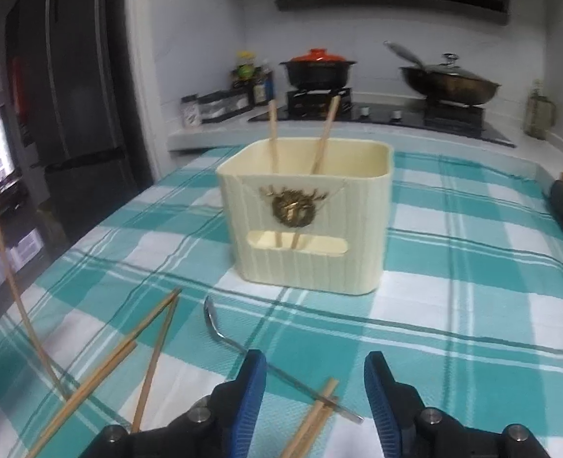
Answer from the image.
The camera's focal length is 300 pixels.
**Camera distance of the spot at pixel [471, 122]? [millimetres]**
roughly 711 millimetres

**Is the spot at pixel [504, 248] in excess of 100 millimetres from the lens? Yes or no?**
yes

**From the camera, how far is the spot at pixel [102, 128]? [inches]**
roughly 34.9 inches

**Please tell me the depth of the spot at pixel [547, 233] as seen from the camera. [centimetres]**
roughly 34.7 centimetres

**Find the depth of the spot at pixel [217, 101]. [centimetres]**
roughly 92.0 centimetres

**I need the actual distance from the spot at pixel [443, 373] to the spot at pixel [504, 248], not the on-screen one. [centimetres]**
roughly 23.5 centimetres

